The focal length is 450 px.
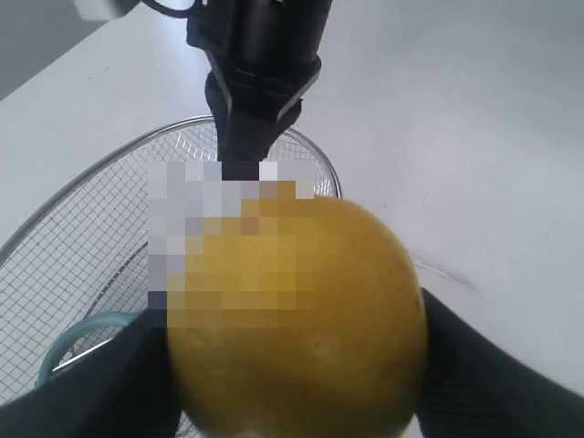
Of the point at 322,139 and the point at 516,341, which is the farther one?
the point at 322,139

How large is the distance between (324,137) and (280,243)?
0.364m

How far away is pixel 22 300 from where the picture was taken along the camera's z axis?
327 mm

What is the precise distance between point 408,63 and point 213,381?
482 mm

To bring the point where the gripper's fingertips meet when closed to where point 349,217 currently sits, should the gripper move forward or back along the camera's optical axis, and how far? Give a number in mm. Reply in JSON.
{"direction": "back", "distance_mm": 25}

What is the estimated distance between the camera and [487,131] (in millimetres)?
419

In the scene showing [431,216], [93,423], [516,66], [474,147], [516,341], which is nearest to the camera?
[93,423]

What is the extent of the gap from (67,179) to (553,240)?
1.423 feet

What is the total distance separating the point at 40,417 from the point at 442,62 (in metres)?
0.510

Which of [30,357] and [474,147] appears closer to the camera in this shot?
[30,357]

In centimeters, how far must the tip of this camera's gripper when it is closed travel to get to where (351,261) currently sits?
4.0

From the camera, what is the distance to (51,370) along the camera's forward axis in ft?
0.977

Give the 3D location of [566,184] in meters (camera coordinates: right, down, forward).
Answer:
(0.225, -0.011, 0.370)

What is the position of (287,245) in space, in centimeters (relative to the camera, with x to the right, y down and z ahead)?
(-0.1, 0.9, 8.7)

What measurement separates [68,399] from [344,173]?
354 mm

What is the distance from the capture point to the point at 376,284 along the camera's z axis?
0.283 ft

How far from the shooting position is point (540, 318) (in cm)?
30.4

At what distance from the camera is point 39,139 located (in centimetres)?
49.5

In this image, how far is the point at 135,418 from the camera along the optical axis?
77 millimetres

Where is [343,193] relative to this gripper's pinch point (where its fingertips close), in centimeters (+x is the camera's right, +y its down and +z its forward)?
(4.5, -3.6, 27.5)

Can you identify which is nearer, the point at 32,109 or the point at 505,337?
the point at 505,337

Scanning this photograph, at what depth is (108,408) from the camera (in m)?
0.066

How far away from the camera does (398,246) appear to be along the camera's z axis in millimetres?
98

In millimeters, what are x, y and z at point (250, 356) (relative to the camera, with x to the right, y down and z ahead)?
(-7, 28, 79)

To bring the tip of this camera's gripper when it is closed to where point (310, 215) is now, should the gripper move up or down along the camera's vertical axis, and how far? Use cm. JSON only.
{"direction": "up", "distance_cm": 2.8}

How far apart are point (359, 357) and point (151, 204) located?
321 millimetres

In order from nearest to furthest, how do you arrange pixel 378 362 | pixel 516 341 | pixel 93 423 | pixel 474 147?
pixel 93 423, pixel 378 362, pixel 516 341, pixel 474 147
